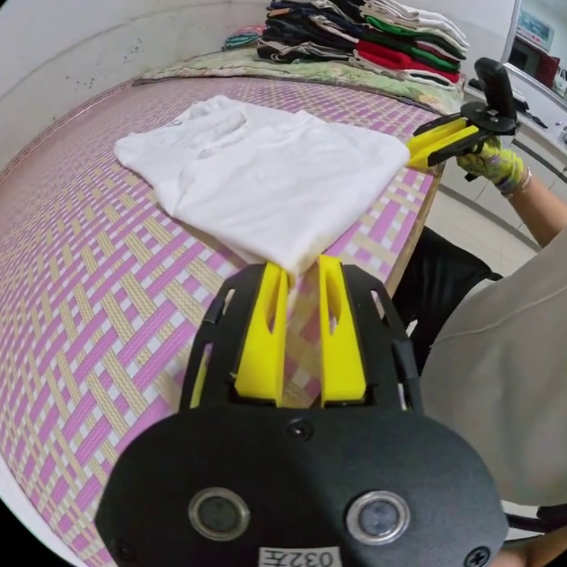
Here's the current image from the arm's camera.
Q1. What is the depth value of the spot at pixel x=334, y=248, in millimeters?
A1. around 201 millimeters

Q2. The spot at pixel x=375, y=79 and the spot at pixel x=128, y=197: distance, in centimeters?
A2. around 74.3 centimeters

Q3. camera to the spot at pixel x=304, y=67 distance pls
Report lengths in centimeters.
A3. around 58.2 centimeters

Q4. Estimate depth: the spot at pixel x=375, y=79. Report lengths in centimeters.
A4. around 46.6 centimeters

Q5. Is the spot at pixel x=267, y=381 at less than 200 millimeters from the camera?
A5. yes

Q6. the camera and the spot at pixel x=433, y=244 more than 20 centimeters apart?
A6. yes

